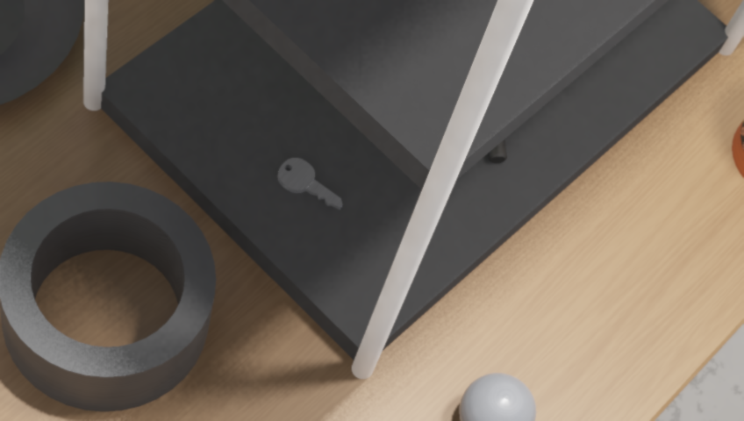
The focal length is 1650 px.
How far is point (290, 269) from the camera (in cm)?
87.7
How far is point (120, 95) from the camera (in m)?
0.909
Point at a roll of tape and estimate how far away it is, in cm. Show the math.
Position in the image: (112, 229)
Edge pixels: (107, 181), (107, 410)
Size in pixels = 410 − 181 = 229 px
Real size ≈ 11.6 cm
Depth = focal length × real size / size in pixels = 1650 × 11.6 / 229 = 83.6 cm
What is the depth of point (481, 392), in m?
0.842
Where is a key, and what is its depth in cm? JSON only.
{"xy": [305, 181], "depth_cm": 89.9}
